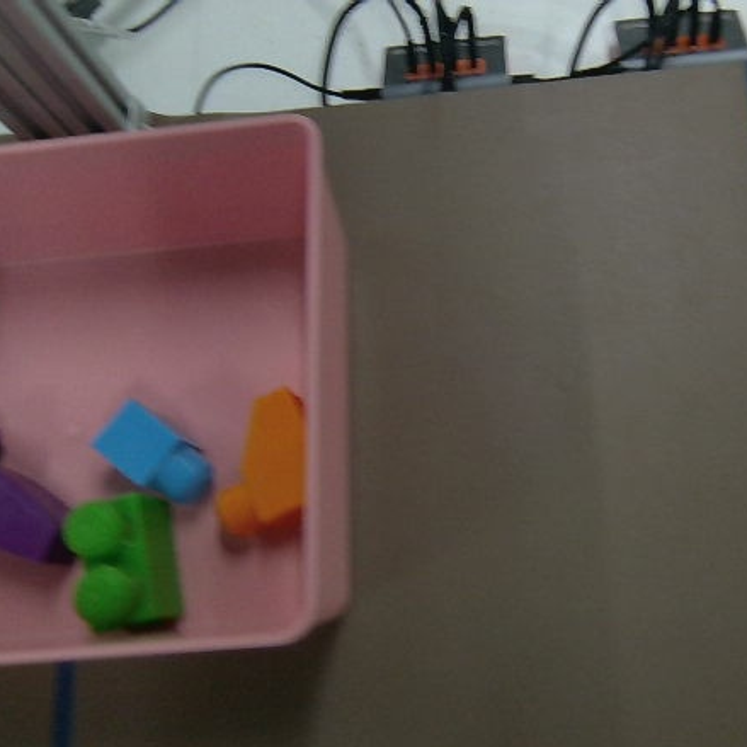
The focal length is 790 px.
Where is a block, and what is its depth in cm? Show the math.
Location: (138, 443)
Edge pixels: (110, 422), (203, 494)
Apparent span = √((203 - 110)² + (494 - 422)²) = 118 px
Real span ≈ 6.1 cm
Distance = focal length × real span / apparent span = 790 × 6.1 / 118 = 40.8 cm
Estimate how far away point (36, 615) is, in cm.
41.3
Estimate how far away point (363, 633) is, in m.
0.402
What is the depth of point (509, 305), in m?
0.442
